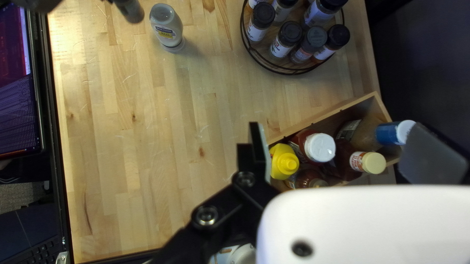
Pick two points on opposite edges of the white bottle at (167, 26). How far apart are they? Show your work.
Actual size ≈ 5.8 cm
Edge pixels: (155, 33), (181, 20)
Size in the image = √((181 - 155)² + (33 - 20)²) = 29 px
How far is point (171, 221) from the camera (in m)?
0.58
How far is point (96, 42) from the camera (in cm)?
59.0
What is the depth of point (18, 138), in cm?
58.1
